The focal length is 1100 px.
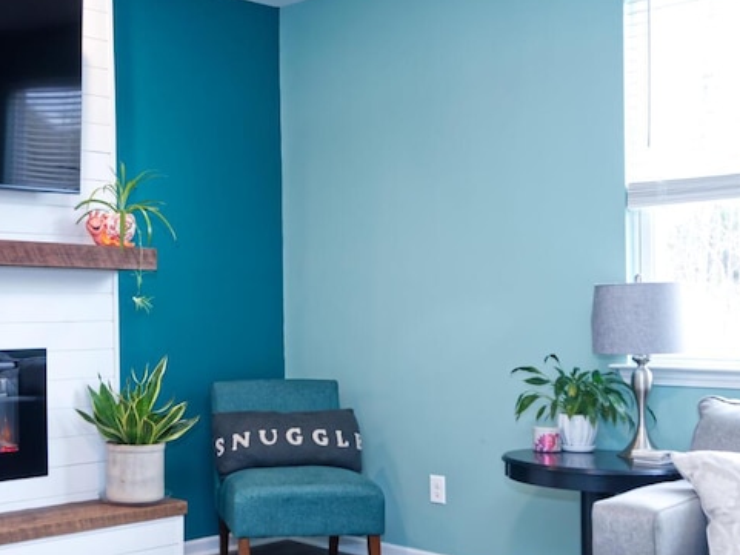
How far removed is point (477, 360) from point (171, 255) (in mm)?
1387

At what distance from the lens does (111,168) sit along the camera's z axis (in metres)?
4.15

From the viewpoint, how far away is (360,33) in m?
4.78

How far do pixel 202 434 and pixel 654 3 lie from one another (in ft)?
8.33

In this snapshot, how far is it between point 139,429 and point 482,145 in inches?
66.8

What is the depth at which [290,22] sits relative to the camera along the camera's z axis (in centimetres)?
511

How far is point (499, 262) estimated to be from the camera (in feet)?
13.9

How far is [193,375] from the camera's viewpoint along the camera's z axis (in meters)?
4.72

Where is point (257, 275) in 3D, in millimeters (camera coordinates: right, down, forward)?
(-516, -7, 5020)

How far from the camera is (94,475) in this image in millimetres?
4034

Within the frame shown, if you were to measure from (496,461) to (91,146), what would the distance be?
1.94 meters

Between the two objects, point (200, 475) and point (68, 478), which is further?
point (200, 475)

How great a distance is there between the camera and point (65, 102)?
3.90 meters

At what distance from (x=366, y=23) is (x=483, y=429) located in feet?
5.96

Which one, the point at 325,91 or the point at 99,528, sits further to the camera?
the point at 325,91

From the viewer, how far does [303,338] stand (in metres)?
5.04

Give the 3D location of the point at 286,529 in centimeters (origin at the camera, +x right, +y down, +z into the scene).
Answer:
(-30, 92, 397)

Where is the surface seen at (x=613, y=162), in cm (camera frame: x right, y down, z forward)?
(85, -40, 386)

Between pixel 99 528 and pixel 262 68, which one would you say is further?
pixel 262 68

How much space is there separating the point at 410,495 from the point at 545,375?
2.86 feet

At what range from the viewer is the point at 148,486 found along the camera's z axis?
3895 mm
